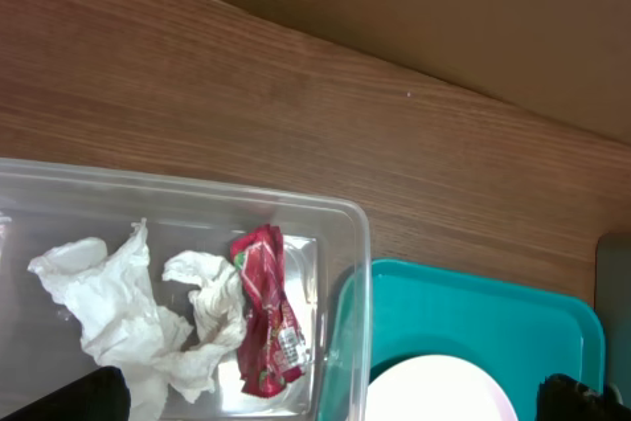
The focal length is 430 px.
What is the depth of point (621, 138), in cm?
52.8
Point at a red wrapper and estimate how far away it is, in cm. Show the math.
Pixel: (273, 350)
Edge pixels: (254, 231), (277, 393)
Span in pixels = √((277 − 254)² + (393 − 231)²) = 164 px
Real span ≈ 13.1 cm
Distance from the camera = focal length × real span ÷ span in pixels = 430 × 13.1 ÷ 164 = 34.3 cm
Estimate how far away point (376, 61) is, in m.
0.46
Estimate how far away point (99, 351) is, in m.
0.31
